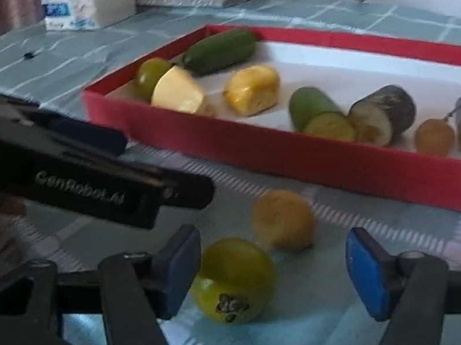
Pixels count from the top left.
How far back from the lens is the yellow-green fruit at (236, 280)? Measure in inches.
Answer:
5.4 in from the camera.
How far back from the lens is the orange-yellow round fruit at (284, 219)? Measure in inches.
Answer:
7.7 in from the camera.
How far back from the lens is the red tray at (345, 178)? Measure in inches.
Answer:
9.3 in from the camera.
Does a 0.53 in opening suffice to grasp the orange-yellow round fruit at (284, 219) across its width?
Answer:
no
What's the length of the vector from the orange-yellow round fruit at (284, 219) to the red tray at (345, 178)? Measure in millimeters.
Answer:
Roughly 56 mm in a straight line.
